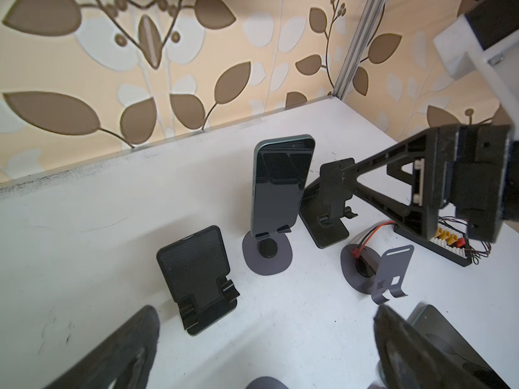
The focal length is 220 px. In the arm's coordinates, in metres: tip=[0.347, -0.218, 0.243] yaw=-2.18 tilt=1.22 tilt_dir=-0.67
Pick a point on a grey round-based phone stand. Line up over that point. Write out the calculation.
Grey round-based phone stand: at (267, 254)
Where the gripper would land: (235, 378)
Gap right in the picture ≈ 0.037 m
Gap up in the picture ≈ 0.146 m
Picture right, in the arm's axes = (cos(yaw), sin(yaw)) = (cos(-2.18), sin(-2.18)) = (-0.572, -0.820)
Picture up, in the arm's axes = (-sin(yaw), cos(yaw)) = (0.820, -0.572)
Move = gap right × picture right + gap up × picture up = 0.037 × (-0.572, -0.820) + 0.146 × (0.820, -0.572) = (0.099, -0.114) m
Goal = tip + move = (0.347, -0.218) + (0.099, -0.114) = (0.446, -0.332) m
Distance to move = √(0.099² + (-0.114)²) = 0.151 m
Lined up already (within 0.02 m)? 0.151 ≥ 0.02, so no
